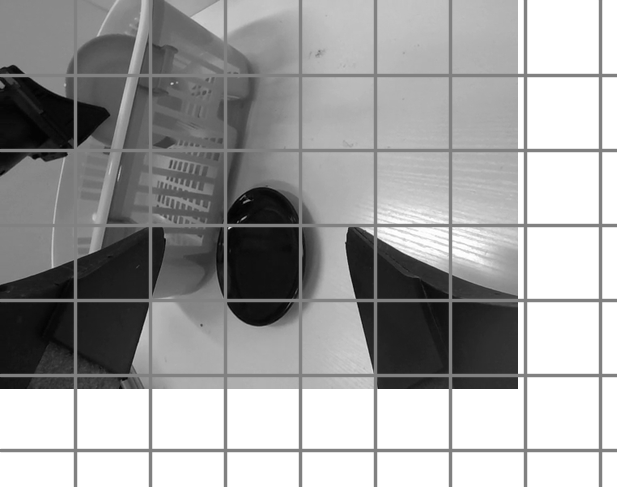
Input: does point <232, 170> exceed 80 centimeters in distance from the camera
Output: No.
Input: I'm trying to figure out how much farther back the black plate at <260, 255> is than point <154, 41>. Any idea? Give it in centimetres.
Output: 5.1
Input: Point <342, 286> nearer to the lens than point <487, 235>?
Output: No.
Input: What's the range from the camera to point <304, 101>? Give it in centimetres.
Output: 35.5
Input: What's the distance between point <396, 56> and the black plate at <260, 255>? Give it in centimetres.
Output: 24.0
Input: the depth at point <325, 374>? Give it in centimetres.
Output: 27.9
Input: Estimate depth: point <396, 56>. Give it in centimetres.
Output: 27.6
